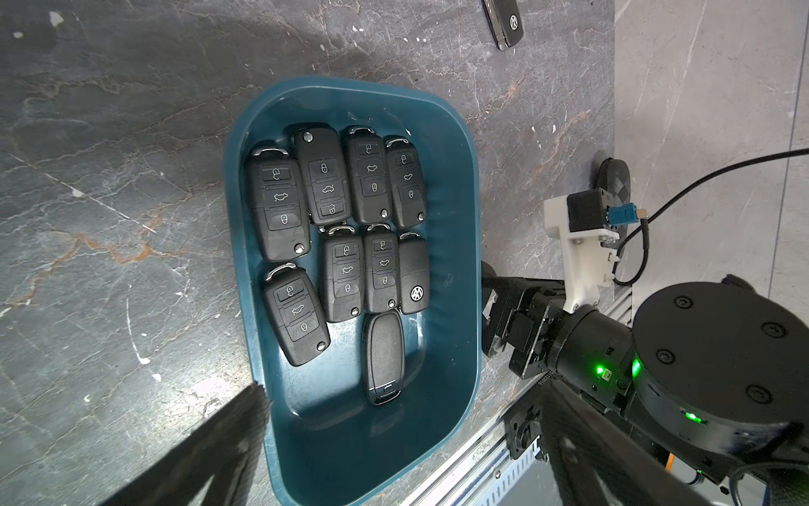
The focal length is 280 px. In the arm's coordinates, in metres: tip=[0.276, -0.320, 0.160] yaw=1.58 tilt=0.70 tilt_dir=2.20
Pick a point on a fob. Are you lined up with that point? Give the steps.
Fob: at (290, 297)
Going straight down, the gripper lands at: (302, 306)
Gap right in the image ≈ -0.008 m
Gap up in the image ≈ 0.008 m
Image right, in the arm's axes = (cos(yaw), sin(yaw)) = (cos(1.58), sin(1.58)) = (-0.009, 1.000)
Image up, in the arm's axes = (-sin(yaw), cos(yaw)) = (-1.000, -0.009)
Move = gap right × image right + gap up × image up = -0.008 × (-0.009, 1.000) + 0.008 × (-1.000, -0.009) = (-0.008, -0.008) m
Goal = tip + move = (0.276, -0.320) + (-0.008, -0.008) = (0.268, -0.328) m
Length of the move = √((-0.008)² + (-0.008)²) = 0.011 m
Lined up (within 0.02 m)? 0.011 < 0.02, so yes
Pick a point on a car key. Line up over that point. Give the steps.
Car key: at (344, 266)
Going straight down, the gripper lands at: (302, 306)
Gap right in the image ≈ 0.029 m
Gap up in the image ≈ 0.026 m
Image right, in the arm's axes = (cos(yaw), sin(yaw)) = (cos(1.58), sin(1.58)) = (-0.009, 1.000)
Image up, in the arm's axes = (-sin(yaw), cos(yaw)) = (-1.000, -0.009)
Move = gap right × image right + gap up × image up = 0.029 × (-0.009, 1.000) + 0.026 × (-1.000, -0.009) = (-0.026, 0.029) m
Goal = tip + move = (0.276, -0.320) + (-0.026, 0.029) = (0.250, -0.291) m
Length of the move = √((-0.026)² + 0.029²) = 0.039 m
Lined up before moving (within 0.02 m)? 0.039 ≥ 0.02, so no
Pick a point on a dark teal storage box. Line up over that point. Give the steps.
Dark teal storage box: at (341, 447)
Going straight down, the gripper lands at: (302, 306)
Gap right in the image ≈ 0.026 m
Gap up in the image ≈ -0.108 m
Image right, in the arm's axes = (cos(yaw), sin(yaw)) = (cos(1.58), sin(1.58)) = (-0.009, 1.000)
Image up, in the arm's axes = (-sin(yaw), cos(yaw)) = (-1.000, -0.009)
Move = gap right × image right + gap up × image up = 0.026 × (-0.009, 1.000) + (-0.108) × (-1.000, -0.009) = (0.108, 0.027) m
Goal = tip + move = (0.276, -0.320) + (0.108, 0.027) = (0.384, -0.293) m
Length of the move = √(0.108² + 0.027²) = 0.111 m
Lined up before moving (within 0.02 m)? 0.111 ≥ 0.02, so no
